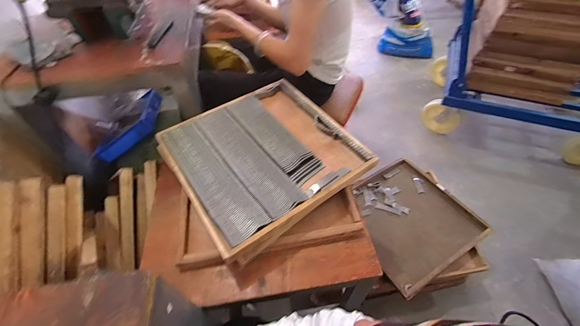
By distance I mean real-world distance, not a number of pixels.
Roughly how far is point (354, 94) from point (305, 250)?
65.9 centimetres

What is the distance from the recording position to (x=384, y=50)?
2067mm

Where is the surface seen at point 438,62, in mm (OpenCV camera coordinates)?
(965, -651, 1772)

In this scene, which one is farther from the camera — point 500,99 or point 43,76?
point 500,99

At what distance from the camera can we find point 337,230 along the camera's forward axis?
1.941 ft

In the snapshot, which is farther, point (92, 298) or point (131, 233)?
point (131, 233)

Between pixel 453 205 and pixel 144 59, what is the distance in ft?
3.558

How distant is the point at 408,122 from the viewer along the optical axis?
1.528 m

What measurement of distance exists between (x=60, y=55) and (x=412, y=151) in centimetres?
140.7

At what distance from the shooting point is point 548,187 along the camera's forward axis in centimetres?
123.8

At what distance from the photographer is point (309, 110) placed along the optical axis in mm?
749

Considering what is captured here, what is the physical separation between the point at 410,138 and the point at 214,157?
1101 mm

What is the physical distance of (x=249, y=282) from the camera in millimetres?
551

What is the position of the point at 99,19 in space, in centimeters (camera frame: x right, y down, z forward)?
(-51.5, -39.0, 73.9)

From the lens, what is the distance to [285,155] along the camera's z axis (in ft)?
2.101

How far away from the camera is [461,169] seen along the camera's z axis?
134.5 centimetres

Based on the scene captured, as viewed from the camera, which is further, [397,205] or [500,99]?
[500,99]

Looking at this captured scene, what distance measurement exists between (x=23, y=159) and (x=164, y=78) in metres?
0.444

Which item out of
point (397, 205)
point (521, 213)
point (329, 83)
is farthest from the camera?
point (521, 213)

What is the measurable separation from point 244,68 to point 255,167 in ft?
1.858

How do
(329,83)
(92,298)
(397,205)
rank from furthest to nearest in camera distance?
(397,205) → (329,83) → (92,298)

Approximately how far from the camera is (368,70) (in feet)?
6.764

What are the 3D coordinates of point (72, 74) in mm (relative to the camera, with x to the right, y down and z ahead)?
(-535, -218, 670)
